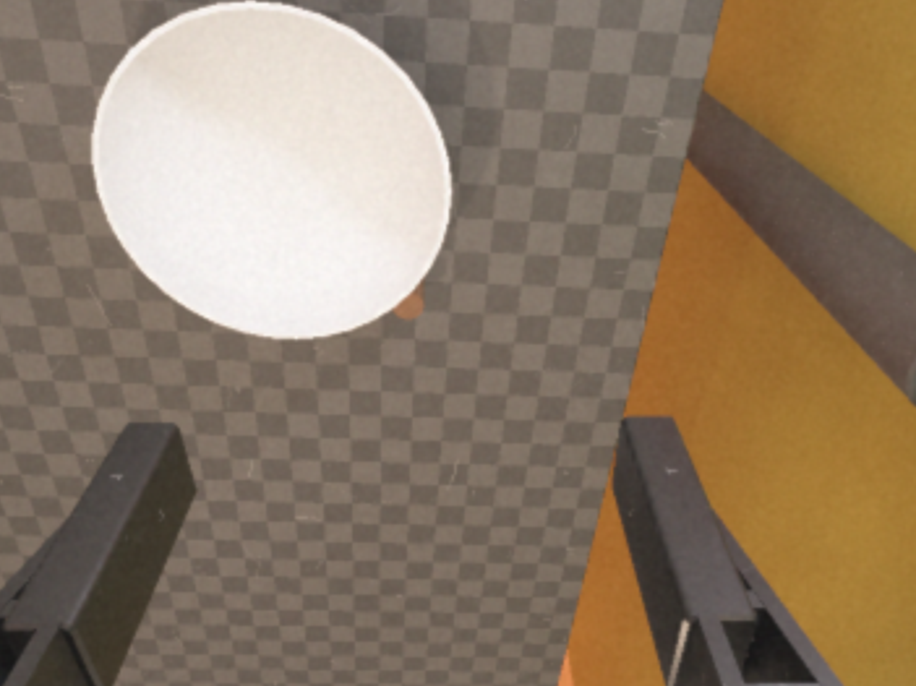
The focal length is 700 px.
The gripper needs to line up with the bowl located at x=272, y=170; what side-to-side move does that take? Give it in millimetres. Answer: 106 mm to the left
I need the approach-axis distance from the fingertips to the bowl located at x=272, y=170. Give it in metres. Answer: 0.343 m
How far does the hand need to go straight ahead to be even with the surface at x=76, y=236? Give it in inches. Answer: 13.5 in
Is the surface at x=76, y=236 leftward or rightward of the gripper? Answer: Left
